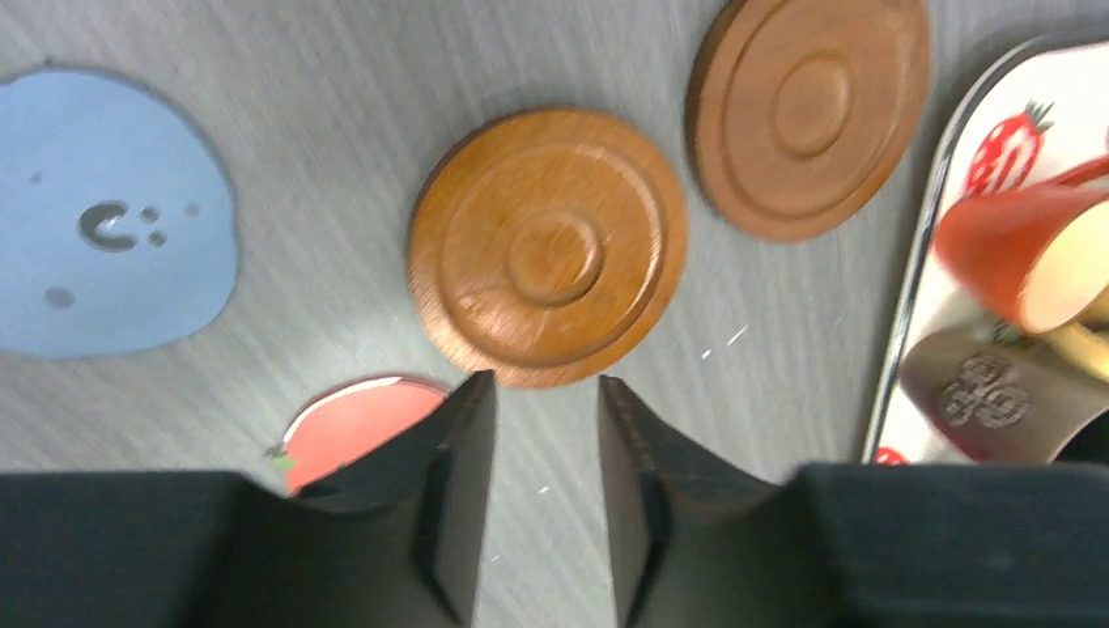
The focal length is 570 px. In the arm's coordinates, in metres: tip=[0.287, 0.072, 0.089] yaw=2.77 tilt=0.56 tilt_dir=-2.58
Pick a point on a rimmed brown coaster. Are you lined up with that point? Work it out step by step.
Rimmed brown coaster: at (548, 236)
Where the gripper would land: (478, 291)
Gap right in the image ~ 0.028 m
Gap up in the image ~ 0.017 m
Image right, in the arm's axes = (cos(yaw), sin(yaw)) = (cos(2.77), sin(2.77)) = (-0.932, 0.363)
Image up, in the arm's axes = (-sin(yaw), cos(yaw)) = (-0.363, -0.932)
Move = gap right * image right + gap up * image up = 0.028 * (-0.932, 0.363) + 0.017 * (-0.363, -0.932) = (-0.032, -0.006) m
Target = tip + move = (0.287, 0.072) + (-0.032, -0.006) = (0.255, 0.066) m
Distance to move = sqrt((-0.032)**2 + (-0.006)**2) = 0.033 m
Lined up (within 0.02 m)? 0.033 >= 0.02, so no
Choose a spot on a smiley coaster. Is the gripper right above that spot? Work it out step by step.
Smiley coaster: at (117, 202)
Where the gripper would land: (478, 291)
Gap right in the image ~ -0.105 m
Gap up in the image ~ 0.041 m
Image right, in the arm's axes = (cos(yaw), sin(yaw)) = (cos(2.77), sin(2.77)) = (-0.932, 0.363)
Image up, in the arm's axes = (-sin(yaw), cos(yaw)) = (-0.363, -0.932)
Move = gap right * image right + gap up * image up = -0.105 * (-0.932, 0.363) + 0.041 * (-0.363, -0.932) = (0.083, -0.076) m
Target = tip + move = (0.287, 0.072) + (0.083, -0.076) = (0.370, -0.004) m
Distance to move = sqrt(0.083**2 + (-0.076)**2) = 0.113 m
Lined up (within 0.02 m)? 0.113 >= 0.02, so no
